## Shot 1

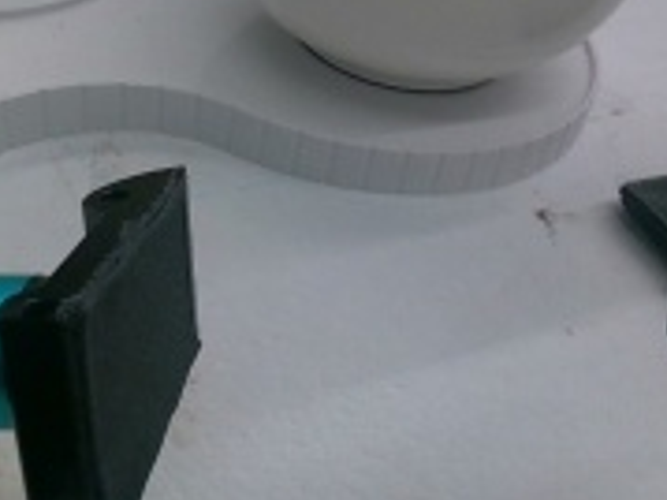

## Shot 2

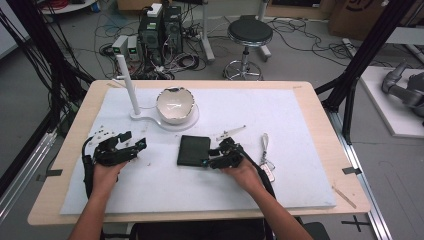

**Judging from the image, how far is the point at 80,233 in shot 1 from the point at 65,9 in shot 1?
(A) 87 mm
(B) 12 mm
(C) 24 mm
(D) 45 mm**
(A) 87 mm

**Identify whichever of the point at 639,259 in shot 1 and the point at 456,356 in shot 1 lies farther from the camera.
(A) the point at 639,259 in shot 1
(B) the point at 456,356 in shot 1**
(A) the point at 639,259 in shot 1

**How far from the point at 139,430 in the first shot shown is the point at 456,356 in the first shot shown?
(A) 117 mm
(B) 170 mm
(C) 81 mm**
(A) 117 mm

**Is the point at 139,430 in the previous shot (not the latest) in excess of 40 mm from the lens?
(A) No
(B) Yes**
(B) Yes

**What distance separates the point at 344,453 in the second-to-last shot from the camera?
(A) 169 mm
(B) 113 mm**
(A) 169 mm

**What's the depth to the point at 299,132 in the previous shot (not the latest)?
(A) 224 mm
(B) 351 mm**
(A) 224 mm

